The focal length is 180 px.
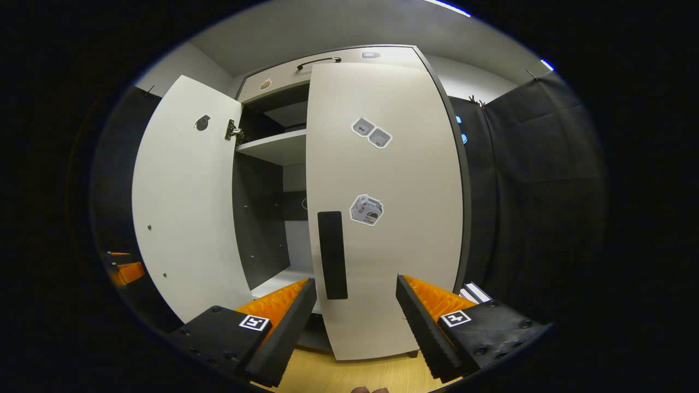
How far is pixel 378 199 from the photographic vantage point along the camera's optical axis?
0.271m

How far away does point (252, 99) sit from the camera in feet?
1.110

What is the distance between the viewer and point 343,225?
277 mm

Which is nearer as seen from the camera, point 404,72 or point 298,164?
point 404,72

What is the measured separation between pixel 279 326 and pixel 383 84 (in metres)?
0.406

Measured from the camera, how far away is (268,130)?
50.5 cm

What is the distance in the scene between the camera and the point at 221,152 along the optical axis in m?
0.305

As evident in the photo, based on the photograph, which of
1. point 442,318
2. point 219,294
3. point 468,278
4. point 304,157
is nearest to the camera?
point 442,318

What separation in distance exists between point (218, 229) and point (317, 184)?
0.252 meters

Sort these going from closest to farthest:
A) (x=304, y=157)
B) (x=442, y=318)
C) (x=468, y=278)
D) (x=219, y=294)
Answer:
(x=442, y=318) < (x=219, y=294) < (x=304, y=157) < (x=468, y=278)

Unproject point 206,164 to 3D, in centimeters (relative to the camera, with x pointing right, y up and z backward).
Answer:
(-29.7, 8.6, -26.3)

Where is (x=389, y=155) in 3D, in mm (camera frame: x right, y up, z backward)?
(63, 82, -269)

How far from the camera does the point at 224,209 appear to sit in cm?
32.2

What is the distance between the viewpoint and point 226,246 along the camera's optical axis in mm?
312

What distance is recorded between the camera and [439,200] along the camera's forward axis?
25.9 centimetres

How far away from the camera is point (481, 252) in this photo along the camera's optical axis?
31.22 inches

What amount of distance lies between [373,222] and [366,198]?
0.044 m

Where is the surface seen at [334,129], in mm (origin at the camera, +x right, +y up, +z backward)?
(-28, 139, -280)

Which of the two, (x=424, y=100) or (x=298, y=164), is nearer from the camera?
(x=424, y=100)

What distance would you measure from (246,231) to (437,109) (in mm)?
547

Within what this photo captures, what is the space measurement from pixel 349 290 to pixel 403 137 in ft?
1.030

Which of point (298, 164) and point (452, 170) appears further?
point (298, 164)

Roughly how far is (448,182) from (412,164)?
0.070 meters
